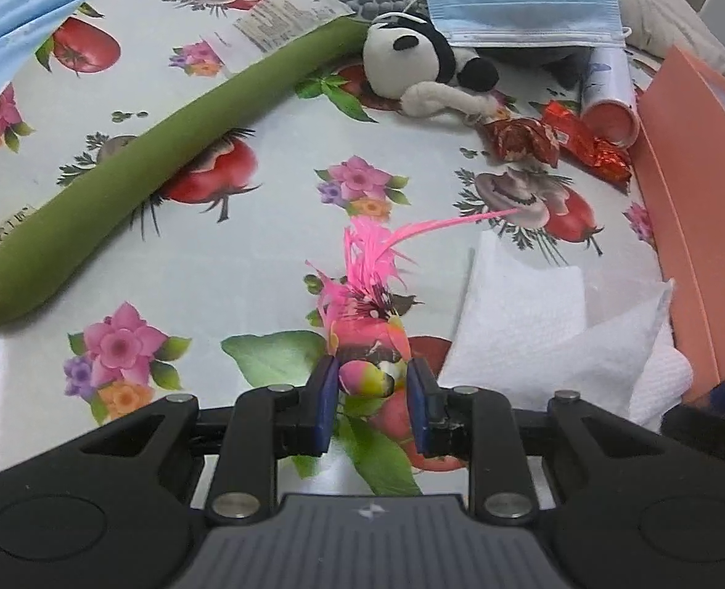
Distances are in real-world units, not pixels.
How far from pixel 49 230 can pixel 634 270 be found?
370 millimetres

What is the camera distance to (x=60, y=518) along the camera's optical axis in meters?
0.050

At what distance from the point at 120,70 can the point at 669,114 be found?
18.78 inches

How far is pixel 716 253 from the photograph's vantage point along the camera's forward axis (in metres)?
0.247

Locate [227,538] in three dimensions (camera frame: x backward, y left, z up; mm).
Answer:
(-53, 18, -33)

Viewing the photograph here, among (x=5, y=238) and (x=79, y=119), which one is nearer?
(x=5, y=238)

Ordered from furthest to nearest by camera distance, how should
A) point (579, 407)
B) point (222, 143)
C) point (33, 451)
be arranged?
point (222, 143) > point (33, 451) > point (579, 407)

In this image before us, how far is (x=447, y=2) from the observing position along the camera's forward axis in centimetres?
32.3

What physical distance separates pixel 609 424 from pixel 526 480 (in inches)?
1.15

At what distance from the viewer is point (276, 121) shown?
0.296 meters

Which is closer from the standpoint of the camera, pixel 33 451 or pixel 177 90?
pixel 33 451

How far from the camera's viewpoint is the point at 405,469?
191 millimetres

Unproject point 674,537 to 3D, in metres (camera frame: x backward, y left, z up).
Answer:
(-0.045, -0.041, -0.034)

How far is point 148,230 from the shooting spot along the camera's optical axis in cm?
22.4

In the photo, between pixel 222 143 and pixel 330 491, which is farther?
pixel 222 143

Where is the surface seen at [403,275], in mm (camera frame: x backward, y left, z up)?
(-250, -22, 10)

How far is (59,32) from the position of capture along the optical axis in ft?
0.839

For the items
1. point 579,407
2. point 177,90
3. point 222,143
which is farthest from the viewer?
point 177,90

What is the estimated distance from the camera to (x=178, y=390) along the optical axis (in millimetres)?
186

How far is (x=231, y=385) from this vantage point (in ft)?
0.635

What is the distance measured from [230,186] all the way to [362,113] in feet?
0.414

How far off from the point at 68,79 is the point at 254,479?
32.6 centimetres

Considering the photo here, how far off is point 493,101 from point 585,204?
0.370ft
